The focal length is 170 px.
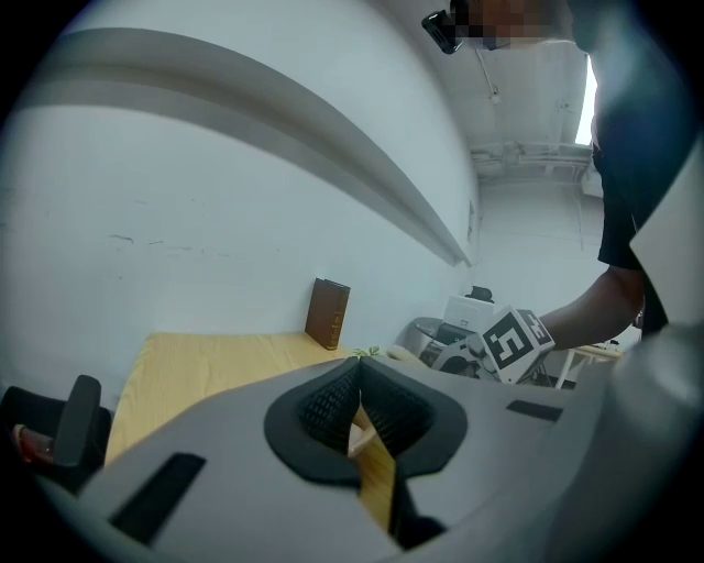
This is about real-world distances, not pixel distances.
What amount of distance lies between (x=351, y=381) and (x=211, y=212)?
0.53 meters

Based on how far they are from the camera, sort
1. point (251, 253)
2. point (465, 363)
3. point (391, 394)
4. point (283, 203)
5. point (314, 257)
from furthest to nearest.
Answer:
point (314, 257) > point (283, 203) > point (251, 253) > point (465, 363) > point (391, 394)

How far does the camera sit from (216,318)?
16.07 inches

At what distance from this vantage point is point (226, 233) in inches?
15.58

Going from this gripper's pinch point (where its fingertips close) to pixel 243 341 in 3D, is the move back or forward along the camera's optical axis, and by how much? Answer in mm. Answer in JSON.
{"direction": "forward", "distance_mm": 323}

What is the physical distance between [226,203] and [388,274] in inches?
33.42

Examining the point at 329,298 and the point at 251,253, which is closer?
the point at 251,253

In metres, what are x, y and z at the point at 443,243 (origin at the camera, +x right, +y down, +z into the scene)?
(0.942, -0.377, 1.595)

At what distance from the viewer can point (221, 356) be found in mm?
330

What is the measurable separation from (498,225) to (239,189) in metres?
3.31

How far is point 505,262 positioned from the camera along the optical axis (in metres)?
2.08

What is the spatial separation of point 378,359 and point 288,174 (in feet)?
1.99

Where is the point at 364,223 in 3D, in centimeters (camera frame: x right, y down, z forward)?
(5.2, -26.8, 77.1)

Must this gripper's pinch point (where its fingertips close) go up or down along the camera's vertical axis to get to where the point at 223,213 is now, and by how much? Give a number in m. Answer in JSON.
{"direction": "up", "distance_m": 0.239}

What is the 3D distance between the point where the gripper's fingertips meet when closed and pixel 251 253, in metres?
0.49

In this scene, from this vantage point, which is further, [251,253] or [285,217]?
[285,217]

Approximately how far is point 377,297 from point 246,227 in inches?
28.71

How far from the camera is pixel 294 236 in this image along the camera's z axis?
1.787 ft

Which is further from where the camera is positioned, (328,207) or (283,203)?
(328,207)

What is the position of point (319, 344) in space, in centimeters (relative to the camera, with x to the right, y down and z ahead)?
(-12.0, 23.0, 55.6)

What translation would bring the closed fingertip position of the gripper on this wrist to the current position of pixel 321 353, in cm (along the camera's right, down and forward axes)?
(-11.0, 18.5, 39.2)

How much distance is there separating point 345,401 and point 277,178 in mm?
603

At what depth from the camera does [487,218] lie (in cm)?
229.4

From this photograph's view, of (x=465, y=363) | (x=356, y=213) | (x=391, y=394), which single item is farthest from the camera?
(x=356, y=213)

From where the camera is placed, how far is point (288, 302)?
1.871 feet

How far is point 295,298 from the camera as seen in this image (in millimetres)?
587

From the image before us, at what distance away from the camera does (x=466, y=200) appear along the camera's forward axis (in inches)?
64.54
